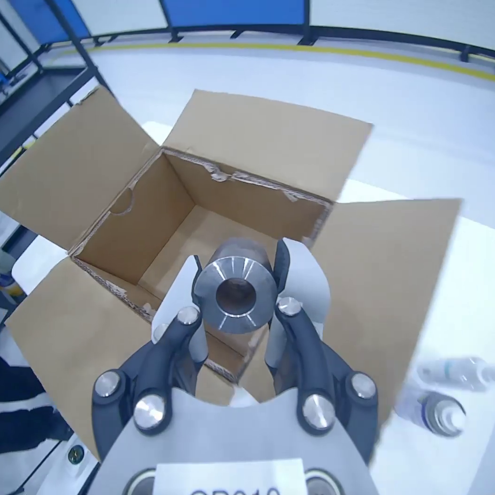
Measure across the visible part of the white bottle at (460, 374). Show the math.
Physical size ~ 3.4 cm
Opposite edges: (460, 357), (460, 388)
Size in pixels = 388 - 357 = 31 px
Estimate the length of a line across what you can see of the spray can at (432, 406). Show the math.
Physical size ~ 4.1 cm
Opposite edges: (425, 428), (437, 392)
Size in pixels = sqrt((437 - 425)**2 + (428 - 392)**2) = 38 px
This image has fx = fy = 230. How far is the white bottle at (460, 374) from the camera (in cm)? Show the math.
Depth = focal length * physical size / size in pixels = 230 * 3.4 / 31 = 25.2 cm
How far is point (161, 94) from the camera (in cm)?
193.4
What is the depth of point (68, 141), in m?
0.30
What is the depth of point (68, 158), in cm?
30.6
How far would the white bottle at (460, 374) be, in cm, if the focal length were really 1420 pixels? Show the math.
Depth = focal length * physical size / size in pixels = 1420 * 3.4 / 31 = 155.7 cm
